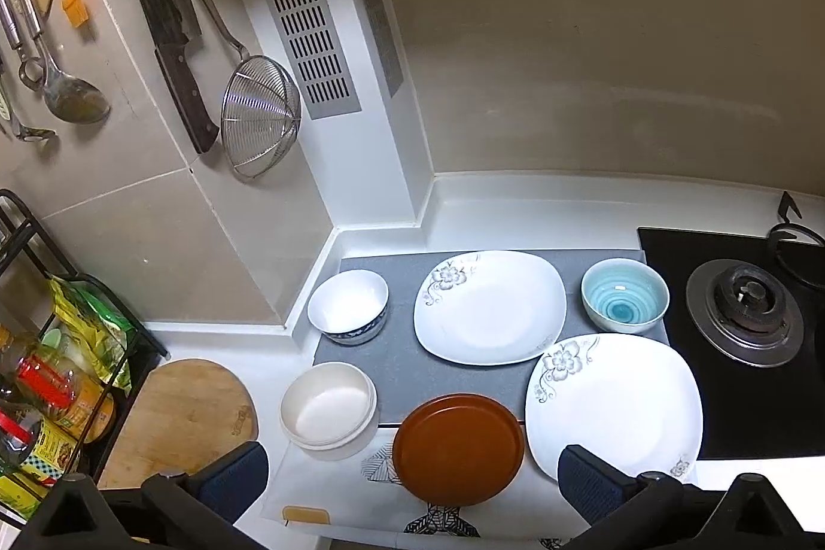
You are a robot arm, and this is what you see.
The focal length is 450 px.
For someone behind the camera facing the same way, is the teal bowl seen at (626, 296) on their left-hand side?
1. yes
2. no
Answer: 2. no
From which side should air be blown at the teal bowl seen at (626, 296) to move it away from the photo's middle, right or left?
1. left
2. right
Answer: 1. left
